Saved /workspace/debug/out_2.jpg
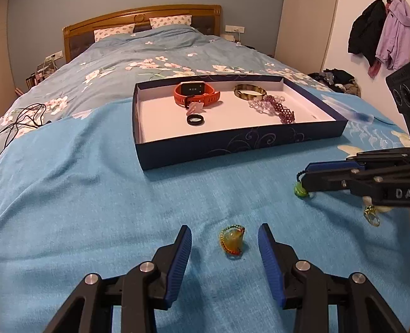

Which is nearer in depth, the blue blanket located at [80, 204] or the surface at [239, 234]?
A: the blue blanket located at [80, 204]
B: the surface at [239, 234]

B

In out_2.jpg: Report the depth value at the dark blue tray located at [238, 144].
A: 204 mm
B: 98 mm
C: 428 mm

A

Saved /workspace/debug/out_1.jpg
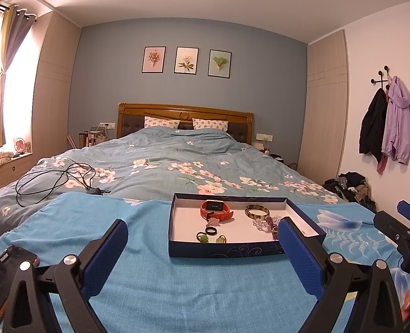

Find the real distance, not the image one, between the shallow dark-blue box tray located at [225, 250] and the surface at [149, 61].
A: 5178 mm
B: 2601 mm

B

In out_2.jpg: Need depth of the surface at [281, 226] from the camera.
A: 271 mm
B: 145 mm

B

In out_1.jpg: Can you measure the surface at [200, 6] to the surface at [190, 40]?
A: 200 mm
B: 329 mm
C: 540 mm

C

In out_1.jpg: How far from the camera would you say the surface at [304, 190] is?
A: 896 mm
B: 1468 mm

A

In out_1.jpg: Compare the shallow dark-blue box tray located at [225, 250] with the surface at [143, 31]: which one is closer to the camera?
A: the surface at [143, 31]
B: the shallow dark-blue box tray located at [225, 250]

B

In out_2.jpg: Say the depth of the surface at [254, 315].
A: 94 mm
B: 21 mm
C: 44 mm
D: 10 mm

A

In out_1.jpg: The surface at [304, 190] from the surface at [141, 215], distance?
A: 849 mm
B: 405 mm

A

